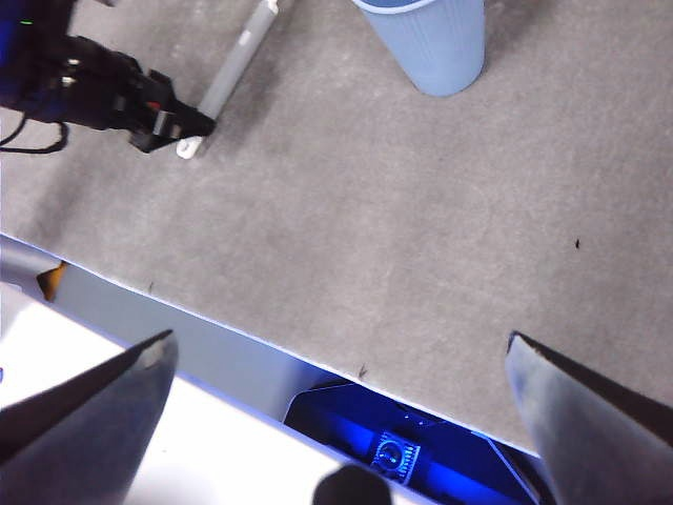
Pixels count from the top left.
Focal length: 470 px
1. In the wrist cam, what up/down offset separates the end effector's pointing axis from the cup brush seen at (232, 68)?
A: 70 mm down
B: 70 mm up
B: 70 mm up
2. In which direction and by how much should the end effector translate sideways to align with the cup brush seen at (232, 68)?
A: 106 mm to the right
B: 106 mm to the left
B: 106 mm to the left
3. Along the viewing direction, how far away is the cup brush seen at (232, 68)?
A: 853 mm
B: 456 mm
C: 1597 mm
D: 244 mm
B: 456 mm
